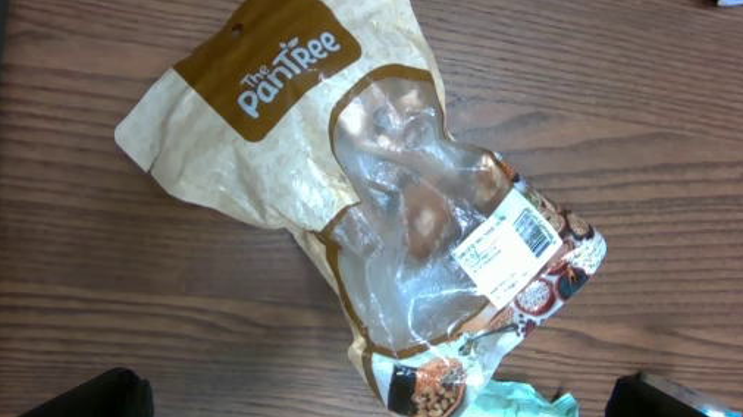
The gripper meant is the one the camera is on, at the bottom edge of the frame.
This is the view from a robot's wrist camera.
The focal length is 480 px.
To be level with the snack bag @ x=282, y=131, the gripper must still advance 13 centimetres.
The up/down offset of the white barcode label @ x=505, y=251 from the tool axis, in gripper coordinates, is 4 centimetres down.
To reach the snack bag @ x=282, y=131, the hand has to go left.
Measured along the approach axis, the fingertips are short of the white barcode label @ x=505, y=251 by 13 centimetres.
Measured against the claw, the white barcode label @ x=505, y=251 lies right.
